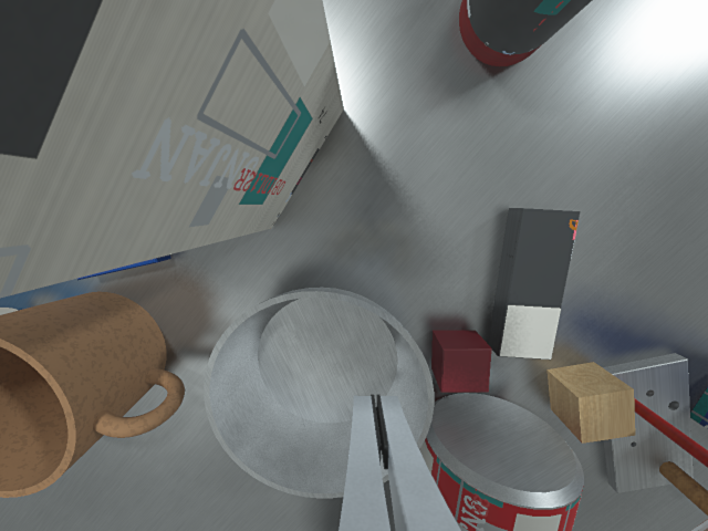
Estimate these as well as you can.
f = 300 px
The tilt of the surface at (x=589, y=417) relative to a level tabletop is 0 deg.
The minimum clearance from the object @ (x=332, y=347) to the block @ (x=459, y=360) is 14 mm.
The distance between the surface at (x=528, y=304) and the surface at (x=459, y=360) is 56 mm.
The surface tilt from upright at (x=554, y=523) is 74 deg.
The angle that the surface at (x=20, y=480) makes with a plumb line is 2 deg.
